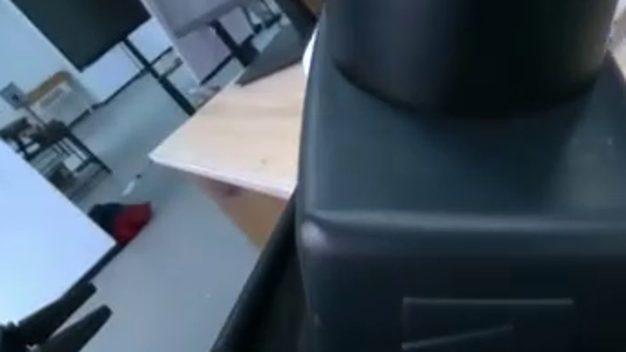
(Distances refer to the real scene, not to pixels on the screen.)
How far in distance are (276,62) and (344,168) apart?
99.4cm

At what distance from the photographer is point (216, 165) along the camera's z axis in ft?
2.733

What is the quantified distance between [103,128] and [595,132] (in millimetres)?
4867

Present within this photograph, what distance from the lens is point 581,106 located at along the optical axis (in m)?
0.065

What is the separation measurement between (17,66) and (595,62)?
486.3cm

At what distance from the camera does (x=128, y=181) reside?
445.9cm

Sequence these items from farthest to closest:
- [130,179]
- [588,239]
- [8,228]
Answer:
[130,179], [8,228], [588,239]

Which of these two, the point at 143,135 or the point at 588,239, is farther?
the point at 143,135

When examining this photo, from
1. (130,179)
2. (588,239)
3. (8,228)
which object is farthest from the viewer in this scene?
(130,179)

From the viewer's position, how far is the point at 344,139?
0.210 feet

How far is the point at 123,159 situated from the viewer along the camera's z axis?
454.9cm

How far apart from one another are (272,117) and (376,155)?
79.0 centimetres

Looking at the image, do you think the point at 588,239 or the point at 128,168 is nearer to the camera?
the point at 588,239

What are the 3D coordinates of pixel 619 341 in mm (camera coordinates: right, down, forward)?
(34, 18, 61)

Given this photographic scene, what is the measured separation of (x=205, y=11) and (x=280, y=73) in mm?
212

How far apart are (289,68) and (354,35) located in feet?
3.100

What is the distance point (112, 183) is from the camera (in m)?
4.440

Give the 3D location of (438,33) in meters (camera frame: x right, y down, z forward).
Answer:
(0.013, -0.014, 0.059)

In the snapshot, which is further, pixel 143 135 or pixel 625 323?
pixel 143 135

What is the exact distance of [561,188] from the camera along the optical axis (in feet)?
0.186

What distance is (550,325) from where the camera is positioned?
6.0 cm

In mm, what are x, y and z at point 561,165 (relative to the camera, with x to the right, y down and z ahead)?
(26, -1, 59)

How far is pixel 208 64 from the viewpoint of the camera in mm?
1424
